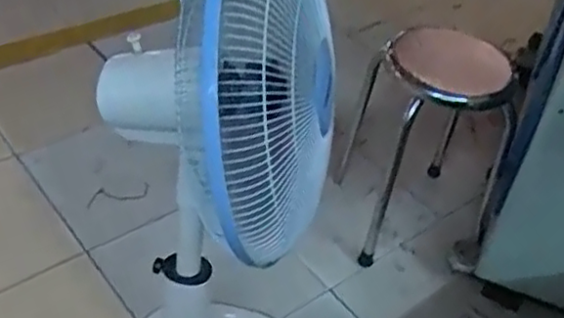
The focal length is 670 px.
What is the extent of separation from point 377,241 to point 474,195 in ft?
1.262

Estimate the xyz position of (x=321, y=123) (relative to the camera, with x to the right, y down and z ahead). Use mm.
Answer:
(47, -43, 807)

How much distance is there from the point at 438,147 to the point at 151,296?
835mm

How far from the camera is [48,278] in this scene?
5.039 feet

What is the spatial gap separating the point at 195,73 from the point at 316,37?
177 millimetres

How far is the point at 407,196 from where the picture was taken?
5.399 feet

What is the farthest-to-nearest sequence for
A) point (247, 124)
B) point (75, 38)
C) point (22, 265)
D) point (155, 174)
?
point (75, 38)
point (155, 174)
point (22, 265)
point (247, 124)

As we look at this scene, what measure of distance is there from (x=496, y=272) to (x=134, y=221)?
84.8 centimetres

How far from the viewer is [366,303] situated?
5.224 feet

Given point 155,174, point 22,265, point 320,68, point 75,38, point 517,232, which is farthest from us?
point 75,38

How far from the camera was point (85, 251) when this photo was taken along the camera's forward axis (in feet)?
5.162

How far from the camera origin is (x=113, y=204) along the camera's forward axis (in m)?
1.667

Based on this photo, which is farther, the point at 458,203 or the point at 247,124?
the point at 458,203

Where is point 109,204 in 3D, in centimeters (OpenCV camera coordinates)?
(-43.3, 11.3, 167.1)

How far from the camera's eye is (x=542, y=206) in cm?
128.4

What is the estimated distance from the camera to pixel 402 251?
5.376ft

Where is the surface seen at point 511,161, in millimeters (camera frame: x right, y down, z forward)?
(500, 6, 1457)

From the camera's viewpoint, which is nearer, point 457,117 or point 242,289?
point 242,289

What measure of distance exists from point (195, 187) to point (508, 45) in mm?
1872

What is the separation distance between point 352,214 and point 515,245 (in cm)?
47.6

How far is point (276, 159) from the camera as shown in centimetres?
69.0

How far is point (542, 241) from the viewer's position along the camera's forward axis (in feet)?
4.299
